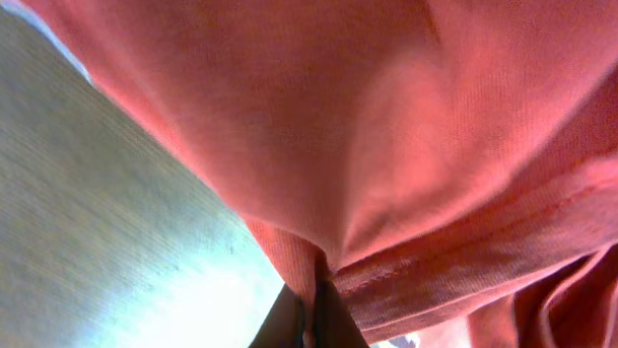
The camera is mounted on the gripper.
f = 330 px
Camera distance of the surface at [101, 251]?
It's roughly 4.7in from the lens.
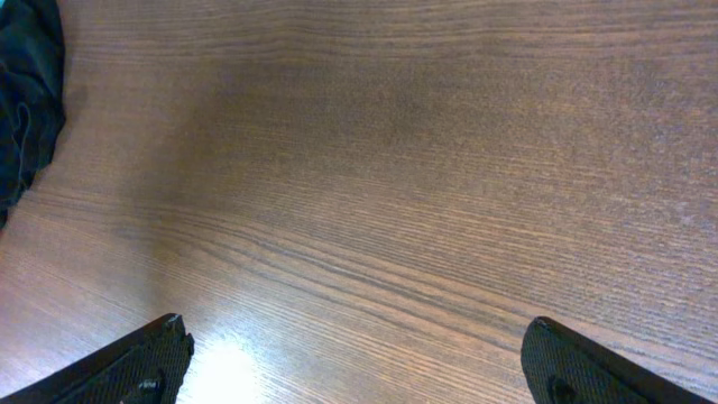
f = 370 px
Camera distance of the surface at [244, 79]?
It's roughly 11.8in from the lens.
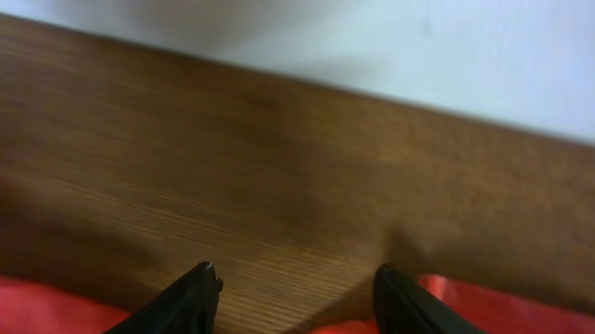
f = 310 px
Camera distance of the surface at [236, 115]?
It's roughly 6.5in from the lens.
